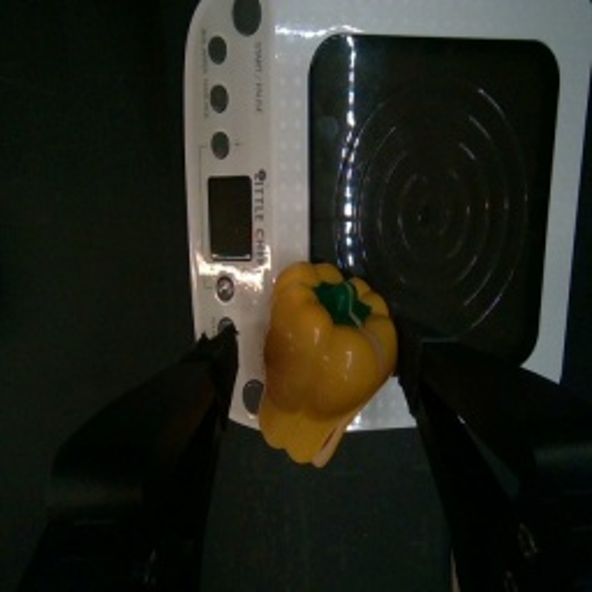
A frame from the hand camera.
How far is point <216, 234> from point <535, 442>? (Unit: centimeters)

13.2

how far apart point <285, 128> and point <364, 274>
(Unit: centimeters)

5.9

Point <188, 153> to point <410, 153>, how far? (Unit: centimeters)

9.8

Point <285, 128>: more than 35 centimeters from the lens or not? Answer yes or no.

no

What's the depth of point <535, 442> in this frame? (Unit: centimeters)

7.2

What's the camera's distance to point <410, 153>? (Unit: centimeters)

16.0

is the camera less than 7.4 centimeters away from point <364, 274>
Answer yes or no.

no

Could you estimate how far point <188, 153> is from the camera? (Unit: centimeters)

16.0

